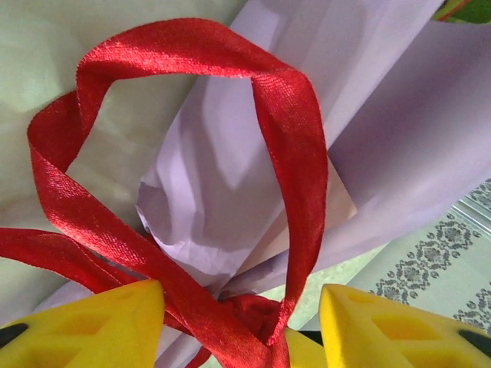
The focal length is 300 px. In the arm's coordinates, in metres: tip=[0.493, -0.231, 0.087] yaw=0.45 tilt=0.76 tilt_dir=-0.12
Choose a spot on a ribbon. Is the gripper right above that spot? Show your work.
Ribbon: pixel (291, 153)
Spot straight below the gripper: (203, 248)
Gap right in the image ≈ 0.024 m
Gap up in the image ≈ 0.038 m
Image right, in the arm's axes = (cos(yaw), sin(yaw)) = (cos(0.45), sin(0.45)) = (0.900, 0.435)
Image up, in the arm's axes = (-sin(yaw), cos(yaw)) = (-0.435, 0.900)
Move = gap right × image right + gap up × image up = 0.024 × (0.900, 0.435) + 0.038 × (-0.435, 0.900) = (0.005, 0.045) m
Goal = tip + move = (0.493, -0.231) + (0.005, 0.045) = (0.498, -0.186) m
Distance to move = √(0.005² + 0.045²) = 0.045 m
Lined up (within 0.02 m)? 0.045 ≥ 0.02, so no
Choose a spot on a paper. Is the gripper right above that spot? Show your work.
Paper: pixel (231, 176)
Spot straight below the gripper: (203, 248)
Gap right in the image ≈ 0.016 m
Gap up in the image ≈ 0.021 m
Image right, in the arm's axes = (cos(yaw), sin(yaw)) = (cos(0.45), sin(0.45)) = (0.900, 0.435)
Image up, in the arm's axes = (-sin(yaw), cos(yaw)) = (-0.435, 0.900)
Move = gap right × image right + gap up × image up = 0.016 × (0.900, 0.435) + 0.021 × (-0.435, 0.900) = (0.005, 0.026) m
Goal = tip + move = (0.493, -0.231) + (0.005, 0.026) = (0.498, -0.205) m
Distance to move = √(0.005² + 0.026²) = 0.026 m
Lined up (within 0.02 m)? 0.026 ≥ 0.02, so no
